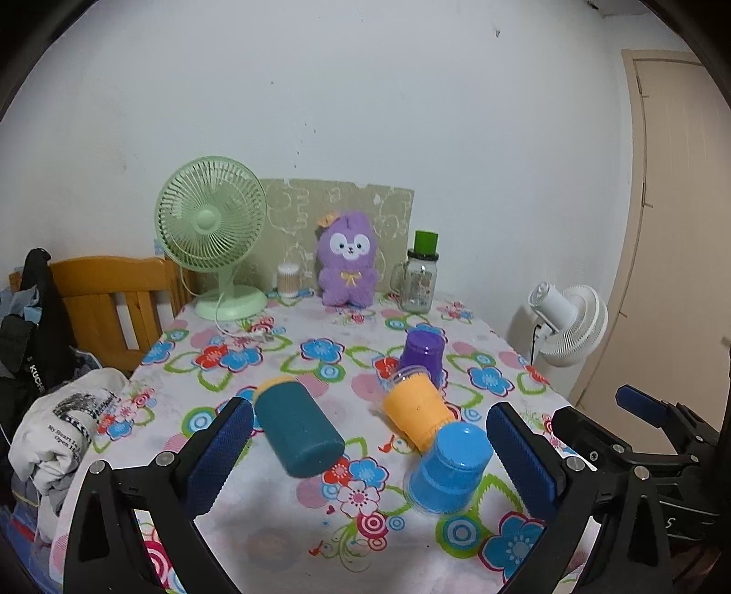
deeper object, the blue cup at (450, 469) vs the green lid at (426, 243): the green lid
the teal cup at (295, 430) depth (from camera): 245 millimeters
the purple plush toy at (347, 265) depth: 615 millimeters
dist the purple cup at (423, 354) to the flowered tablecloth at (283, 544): 273 millimeters
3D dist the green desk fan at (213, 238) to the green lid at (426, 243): 433 millimeters
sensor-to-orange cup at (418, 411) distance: 285 millimeters
